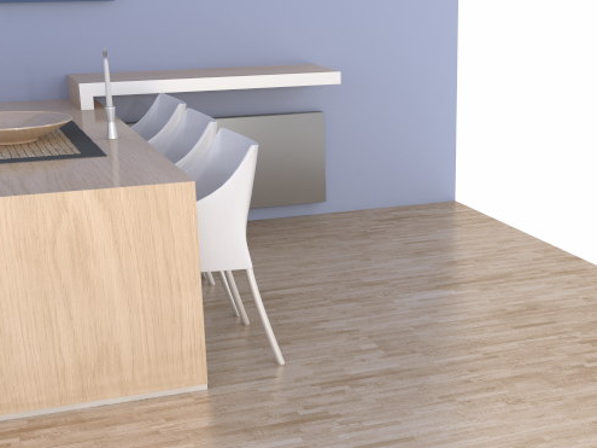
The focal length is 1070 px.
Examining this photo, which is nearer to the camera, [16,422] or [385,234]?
[16,422]

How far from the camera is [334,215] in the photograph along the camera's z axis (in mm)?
6117

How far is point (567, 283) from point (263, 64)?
6.99 feet

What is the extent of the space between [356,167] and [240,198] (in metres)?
2.53

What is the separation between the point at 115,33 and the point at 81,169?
2.07m

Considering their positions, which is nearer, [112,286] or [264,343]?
[112,286]

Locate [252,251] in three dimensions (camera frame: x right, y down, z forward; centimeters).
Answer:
(-23, 14, 540)

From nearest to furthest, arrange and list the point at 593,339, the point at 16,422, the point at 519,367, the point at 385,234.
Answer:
1. the point at 16,422
2. the point at 519,367
3. the point at 593,339
4. the point at 385,234

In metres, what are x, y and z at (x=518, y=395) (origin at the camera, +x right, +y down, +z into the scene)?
(0.73, 0.57, 3.50)

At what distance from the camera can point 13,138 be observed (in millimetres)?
4167

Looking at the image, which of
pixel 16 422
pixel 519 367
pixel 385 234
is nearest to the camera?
pixel 16 422

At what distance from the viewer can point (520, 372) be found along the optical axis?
3.70m

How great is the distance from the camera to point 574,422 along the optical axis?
10.8 ft

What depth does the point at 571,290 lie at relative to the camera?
15.1 ft

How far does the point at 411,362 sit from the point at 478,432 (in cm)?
63

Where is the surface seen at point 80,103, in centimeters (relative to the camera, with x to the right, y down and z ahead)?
(-102, -56, 521)

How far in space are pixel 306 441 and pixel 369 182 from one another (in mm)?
3158

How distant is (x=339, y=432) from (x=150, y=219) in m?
0.91

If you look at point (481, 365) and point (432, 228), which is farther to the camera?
point (432, 228)

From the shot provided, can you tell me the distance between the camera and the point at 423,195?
250 inches

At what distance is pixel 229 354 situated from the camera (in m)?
3.98

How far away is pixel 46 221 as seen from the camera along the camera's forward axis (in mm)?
3370

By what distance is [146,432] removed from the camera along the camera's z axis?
3327 millimetres
